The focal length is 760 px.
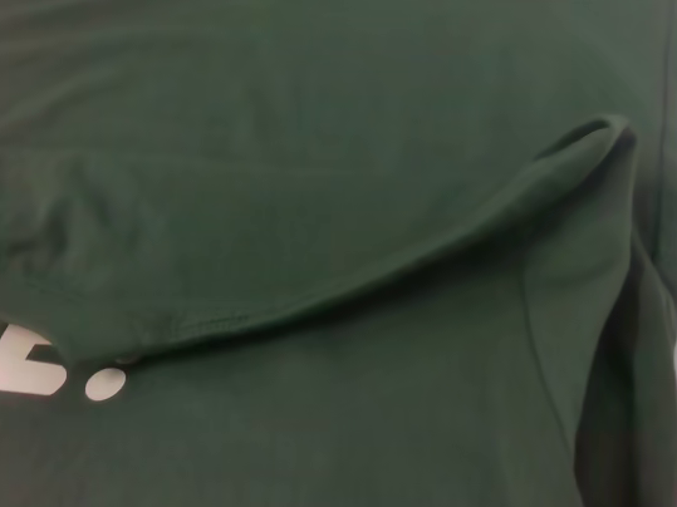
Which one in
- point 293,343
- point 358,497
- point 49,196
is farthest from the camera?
point 49,196

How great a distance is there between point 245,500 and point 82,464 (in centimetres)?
5.5

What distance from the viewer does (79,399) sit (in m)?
0.259

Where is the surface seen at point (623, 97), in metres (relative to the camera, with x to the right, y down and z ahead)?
(0.128, -0.071, 0.346)

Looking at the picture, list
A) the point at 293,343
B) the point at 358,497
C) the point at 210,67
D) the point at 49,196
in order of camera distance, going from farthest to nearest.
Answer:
the point at 210,67 > the point at 49,196 > the point at 293,343 > the point at 358,497

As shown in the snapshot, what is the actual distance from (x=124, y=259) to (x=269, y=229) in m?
0.058

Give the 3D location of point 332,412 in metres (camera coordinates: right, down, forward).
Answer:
(-0.002, 0.052, 0.248)

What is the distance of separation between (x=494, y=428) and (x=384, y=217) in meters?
0.102

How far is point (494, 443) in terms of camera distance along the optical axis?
233mm

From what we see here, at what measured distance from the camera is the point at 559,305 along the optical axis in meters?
0.264

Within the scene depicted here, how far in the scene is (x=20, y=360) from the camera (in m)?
0.272

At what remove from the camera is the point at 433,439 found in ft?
0.776

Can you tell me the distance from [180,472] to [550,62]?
0.255 metres

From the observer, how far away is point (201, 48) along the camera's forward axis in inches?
15.63

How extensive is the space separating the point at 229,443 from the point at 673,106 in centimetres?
24.2

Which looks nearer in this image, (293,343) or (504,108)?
(293,343)

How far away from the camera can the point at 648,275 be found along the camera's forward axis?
26.7cm

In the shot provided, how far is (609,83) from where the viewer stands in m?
0.353

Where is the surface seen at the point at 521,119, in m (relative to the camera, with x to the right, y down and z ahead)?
(0.082, -0.060, 0.340)

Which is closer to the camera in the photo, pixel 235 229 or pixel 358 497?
pixel 358 497

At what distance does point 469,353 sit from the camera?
0.843 feet

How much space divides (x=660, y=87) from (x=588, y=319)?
0.489 feet
